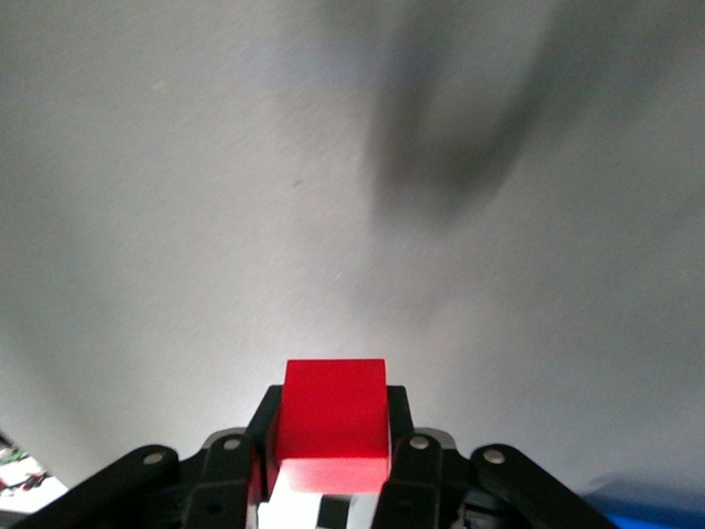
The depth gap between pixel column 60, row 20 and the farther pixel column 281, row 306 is 10.0 centimetres.
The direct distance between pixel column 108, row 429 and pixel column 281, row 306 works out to 31.0 centimetres.
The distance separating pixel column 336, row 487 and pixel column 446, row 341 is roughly 13.9 centimetres.
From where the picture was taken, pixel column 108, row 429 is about 43.4 centimetres away.
